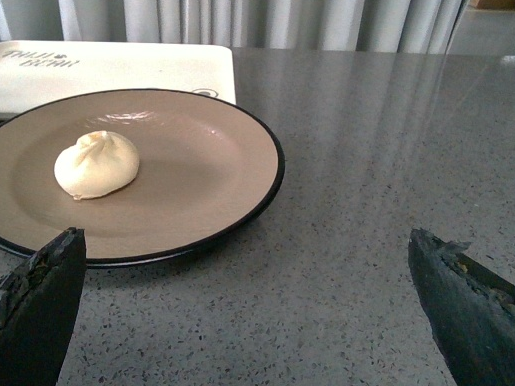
Forward distance along the tool axis, fingertips to the plate at (211, 161) (cm)? No need to be exact.

The plate at (211, 161): 20 cm.

